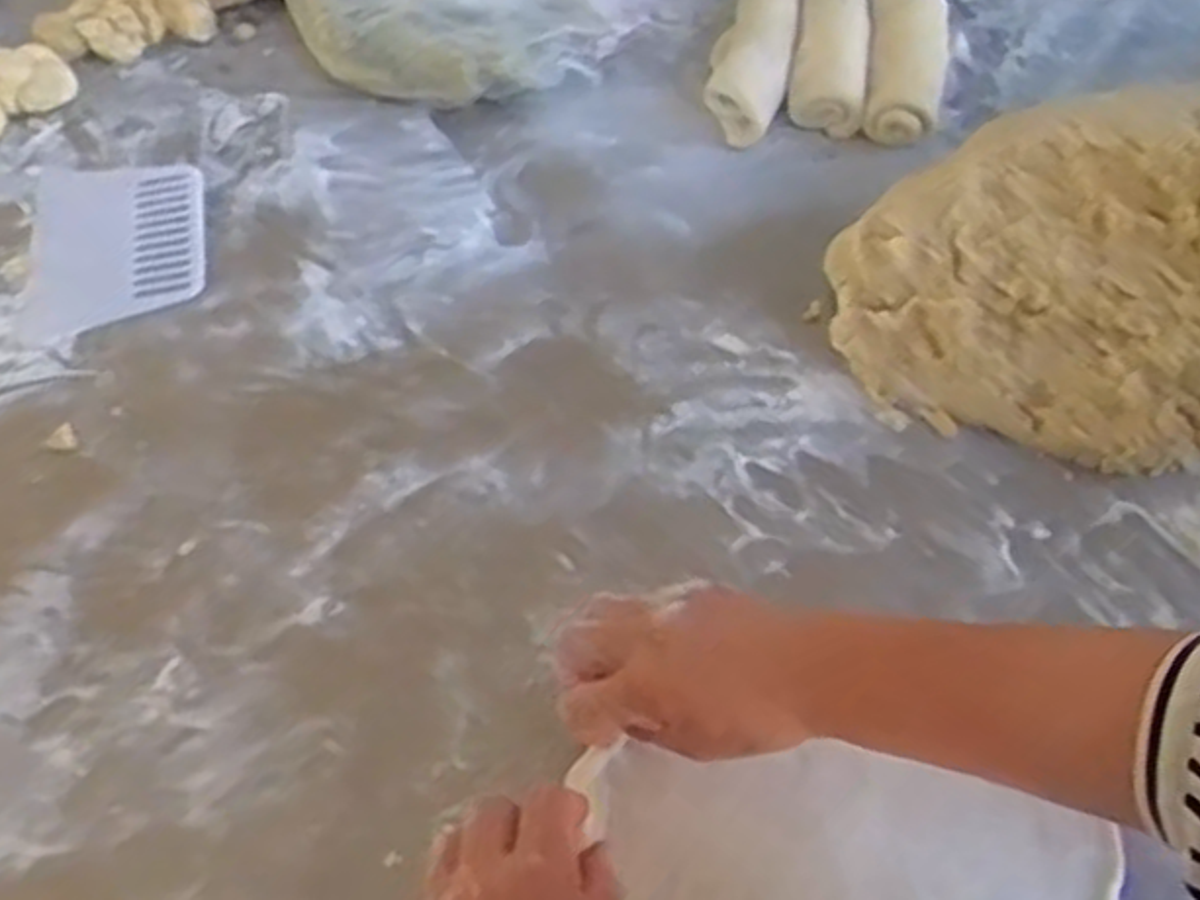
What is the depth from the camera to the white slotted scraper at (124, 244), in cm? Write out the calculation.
Edges: (30, 254), (206, 254)
Physical span across the line of sight: about 12.1 cm
Span in pixels = 206 - 30 = 176 px
Focal length: about 1230 px
Distance = focal length * physical span / span in pixels = 1230 * 12.1 / 176 = 84.6 cm
